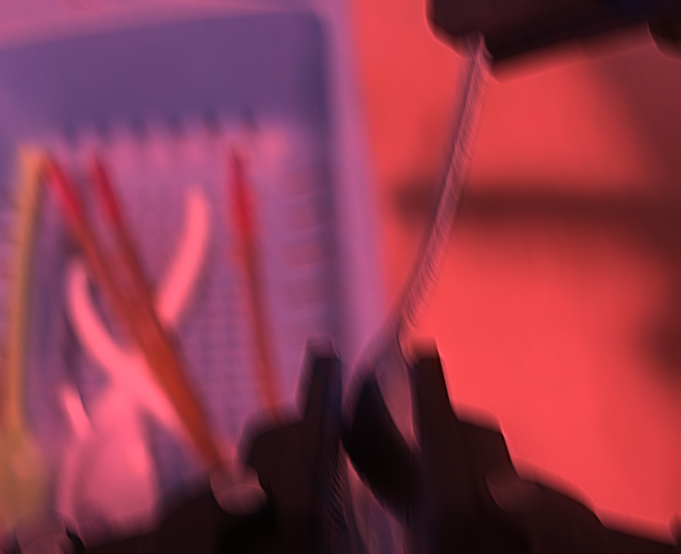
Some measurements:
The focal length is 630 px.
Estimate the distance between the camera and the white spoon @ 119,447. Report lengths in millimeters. 212 millimeters
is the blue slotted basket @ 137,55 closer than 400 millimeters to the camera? yes
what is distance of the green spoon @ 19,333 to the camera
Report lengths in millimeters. 241 millimeters
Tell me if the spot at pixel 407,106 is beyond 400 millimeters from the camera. no
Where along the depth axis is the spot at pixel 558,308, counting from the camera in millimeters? 229 millimeters
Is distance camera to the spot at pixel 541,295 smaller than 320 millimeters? yes
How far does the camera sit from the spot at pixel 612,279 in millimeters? 233 millimeters
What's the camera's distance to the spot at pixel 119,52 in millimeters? 241 millimeters
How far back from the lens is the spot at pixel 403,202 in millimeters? 253 millimeters
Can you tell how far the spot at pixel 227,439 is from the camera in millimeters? 227 millimeters
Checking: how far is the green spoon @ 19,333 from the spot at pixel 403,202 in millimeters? 170 millimeters
